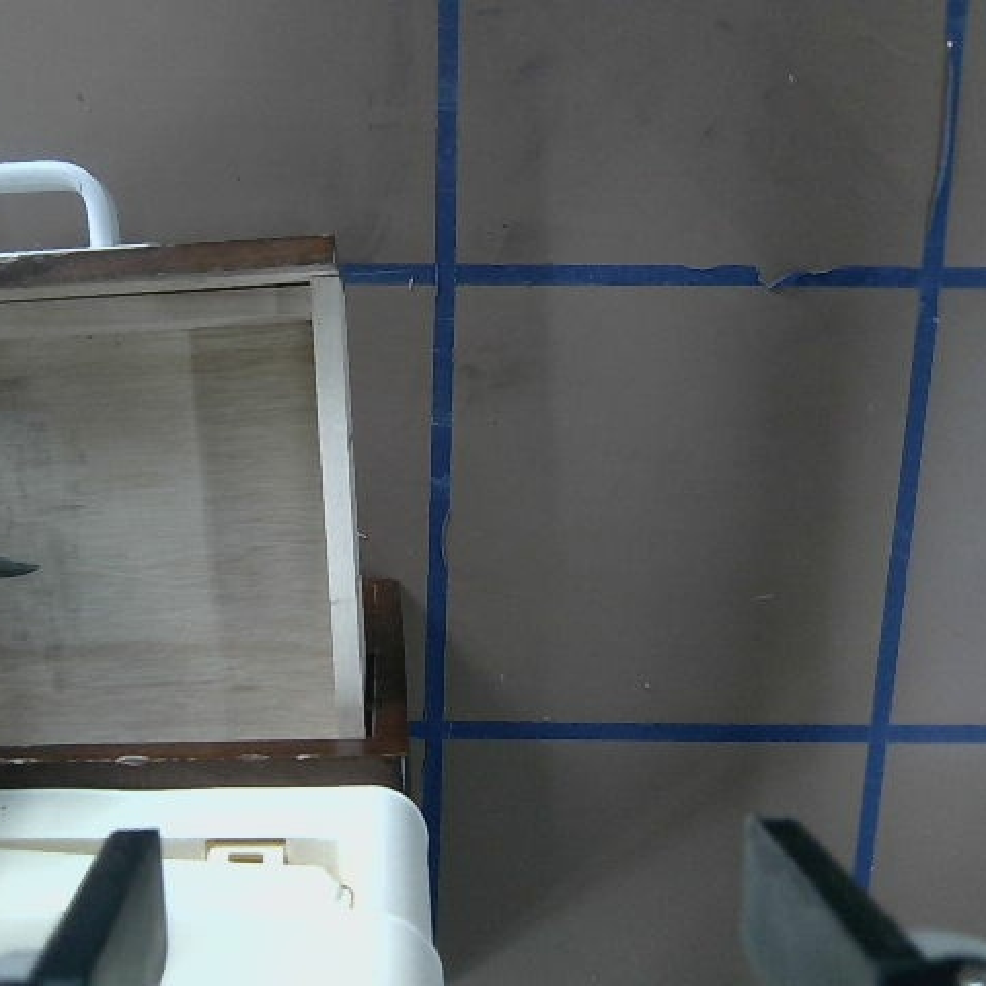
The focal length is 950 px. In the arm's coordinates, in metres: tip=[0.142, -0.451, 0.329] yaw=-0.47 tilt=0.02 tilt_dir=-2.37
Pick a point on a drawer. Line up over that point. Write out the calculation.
Drawer: pixel (331, 496)
Going straight down, the gripper lands at: (409, 529)
Gap right in the picture ~ -0.028 m
Gap up in the picture ~ 0.038 m
Picture right, in the arm's axes = (cos(yaw), sin(yaw)) = (cos(-0.47), sin(-0.47)) = (0.892, -0.453)
Picture up, in the arm's axes = (-sin(yaw), cos(yaw)) = (0.453, 0.892)
Move = gap right * picture right + gap up * picture up = -0.028 * (0.892, -0.453) + 0.038 * (0.453, 0.892) = (-0.008, 0.047) m
New position = tip + move = (0.142, -0.451) + (-0.008, 0.047) = (0.134, -0.404) m
Length of the move = sqrt((-0.008)**2 + 0.047**2) = 0.048 m
Lined up before moving (within 0.02 m)? 0.048 >= 0.02, so no
